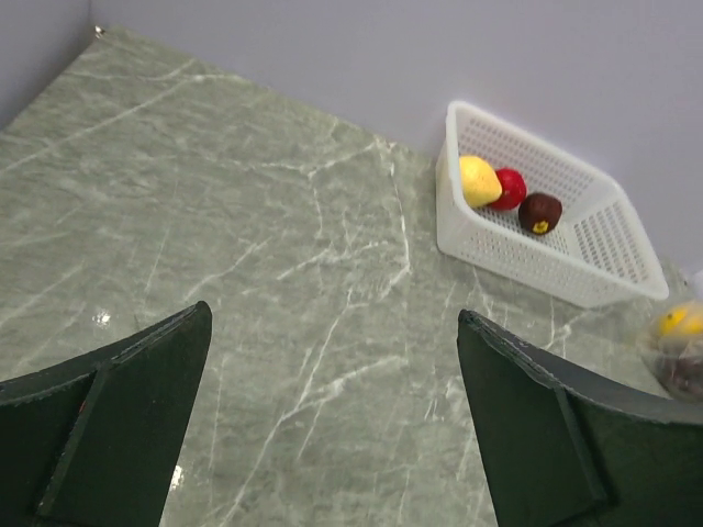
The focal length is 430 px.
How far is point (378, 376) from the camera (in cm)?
44.9
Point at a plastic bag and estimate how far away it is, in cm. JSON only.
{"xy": [672, 339], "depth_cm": 66.4}
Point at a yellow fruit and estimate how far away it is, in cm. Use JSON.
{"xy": [481, 187], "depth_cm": 61.6}
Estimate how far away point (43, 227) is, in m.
0.40
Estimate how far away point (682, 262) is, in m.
0.88
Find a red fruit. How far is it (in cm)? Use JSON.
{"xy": [513, 186], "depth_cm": 65.5}
